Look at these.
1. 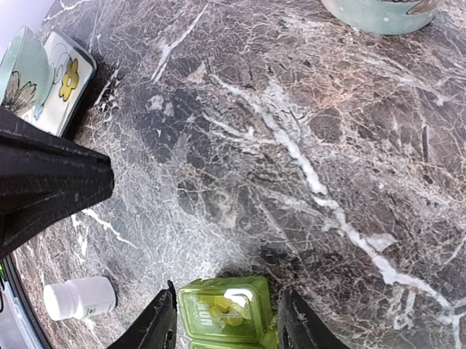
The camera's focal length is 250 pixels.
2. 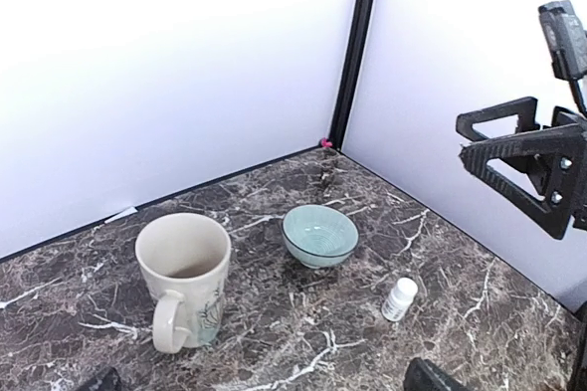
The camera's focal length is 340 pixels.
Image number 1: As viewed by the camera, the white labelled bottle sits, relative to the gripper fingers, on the left.
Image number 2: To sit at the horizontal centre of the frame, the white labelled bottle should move left.
